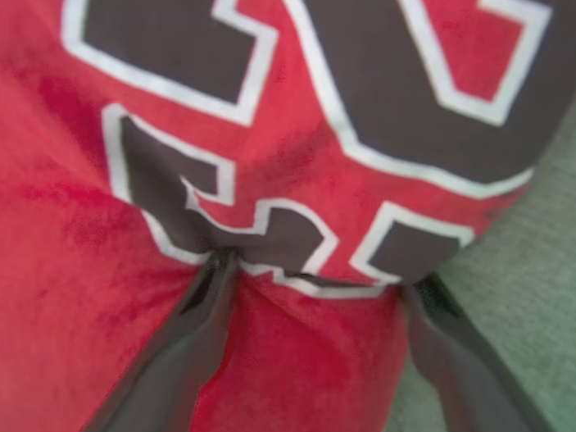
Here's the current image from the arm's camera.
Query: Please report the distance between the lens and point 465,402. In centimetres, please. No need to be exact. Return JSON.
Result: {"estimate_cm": 6}
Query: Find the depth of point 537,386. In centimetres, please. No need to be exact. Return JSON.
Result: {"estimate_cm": 8}
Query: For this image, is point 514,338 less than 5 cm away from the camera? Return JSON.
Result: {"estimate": false}
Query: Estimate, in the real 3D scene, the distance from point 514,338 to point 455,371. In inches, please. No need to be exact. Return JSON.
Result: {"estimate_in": 1}
